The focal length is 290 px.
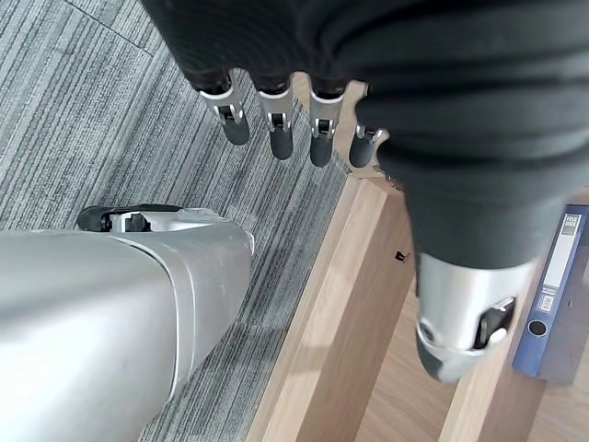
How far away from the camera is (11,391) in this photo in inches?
3.05

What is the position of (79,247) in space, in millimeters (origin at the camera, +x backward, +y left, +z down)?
(-120, 92, 5)

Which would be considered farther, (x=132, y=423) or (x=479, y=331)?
(x=132, y=423)

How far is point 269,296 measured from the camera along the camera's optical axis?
0.714 meters

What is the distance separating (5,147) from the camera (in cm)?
44.5

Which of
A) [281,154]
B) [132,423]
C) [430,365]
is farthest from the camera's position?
[281,154]

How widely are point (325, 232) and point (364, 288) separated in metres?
0.192

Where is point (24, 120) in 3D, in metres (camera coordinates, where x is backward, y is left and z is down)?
(-0.452, 0.436, -0.182)

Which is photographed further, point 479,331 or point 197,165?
point 197,165

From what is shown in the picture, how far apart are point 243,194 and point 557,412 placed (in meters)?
0.778

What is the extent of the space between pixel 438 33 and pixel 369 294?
80.7 centimetres

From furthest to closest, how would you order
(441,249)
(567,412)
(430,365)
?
(567,412), (430,365), (441,249)

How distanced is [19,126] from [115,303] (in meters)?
0.542

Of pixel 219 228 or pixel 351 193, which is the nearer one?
pixel 219 228

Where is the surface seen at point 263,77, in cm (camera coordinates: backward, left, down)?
(-12.8, 1.6, -7.0)

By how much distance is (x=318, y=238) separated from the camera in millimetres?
767

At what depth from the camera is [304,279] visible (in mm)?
761

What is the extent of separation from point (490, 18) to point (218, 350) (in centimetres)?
72.5

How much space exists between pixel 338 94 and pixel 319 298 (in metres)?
0.629

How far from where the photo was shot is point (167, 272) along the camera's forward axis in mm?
140

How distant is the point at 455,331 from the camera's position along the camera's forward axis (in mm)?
68

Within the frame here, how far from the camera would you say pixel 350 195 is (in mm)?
755

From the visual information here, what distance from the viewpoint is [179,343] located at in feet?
0.459
